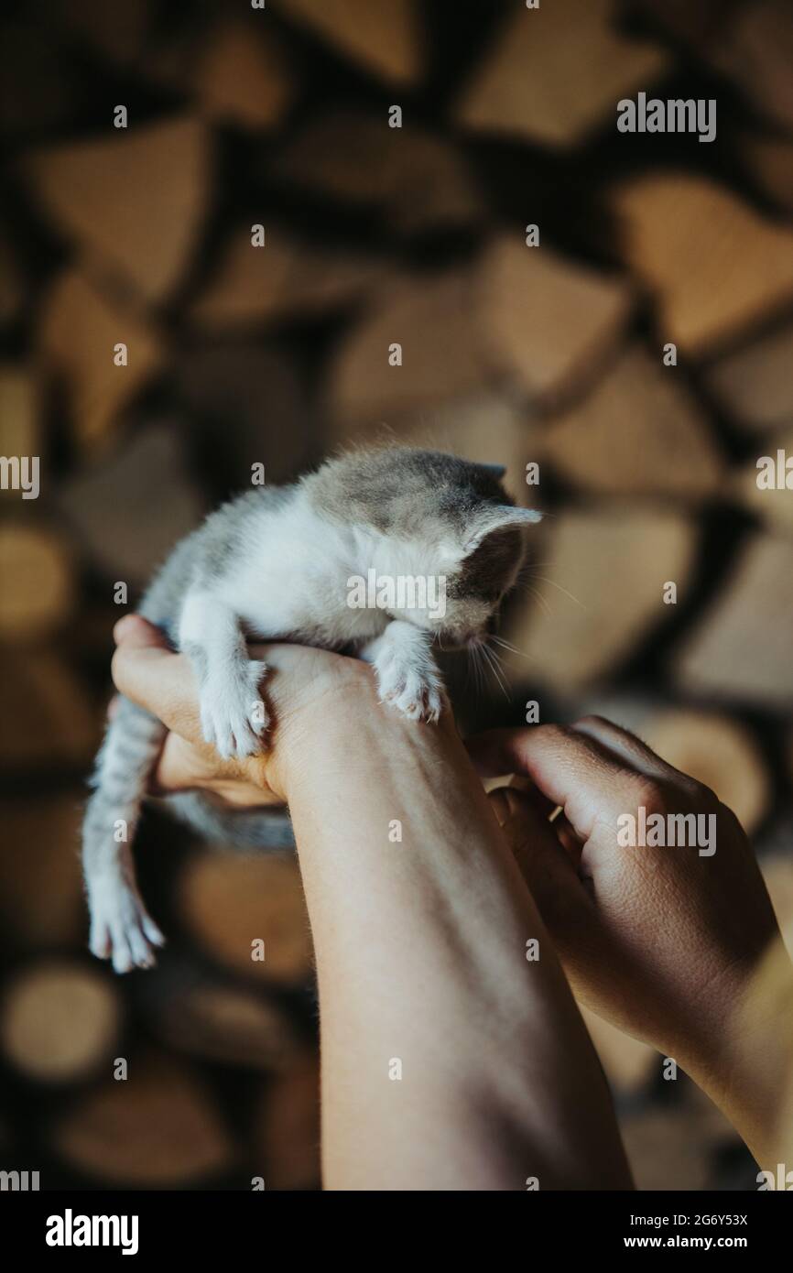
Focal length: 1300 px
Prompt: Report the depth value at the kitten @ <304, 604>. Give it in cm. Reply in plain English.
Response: The camera sees the kitten @ <304, 604> at a depth of 42.9 cm.

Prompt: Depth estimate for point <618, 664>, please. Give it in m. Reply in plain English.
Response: The camera is separated from point <618, 664> by 0.565 m.

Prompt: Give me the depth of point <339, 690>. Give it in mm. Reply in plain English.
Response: The estimated depth of point <339, 690> from the camera is 390 mm.

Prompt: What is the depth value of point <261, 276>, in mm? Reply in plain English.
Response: The camera sees point <261, 276> at a depth of 568 mm.

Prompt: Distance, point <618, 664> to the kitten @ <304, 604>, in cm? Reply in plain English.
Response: The 3D distance between point <618, 664> and the kitten @ <304, 604> comes to 18.7 cm.

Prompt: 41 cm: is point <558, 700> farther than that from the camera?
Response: Yes.

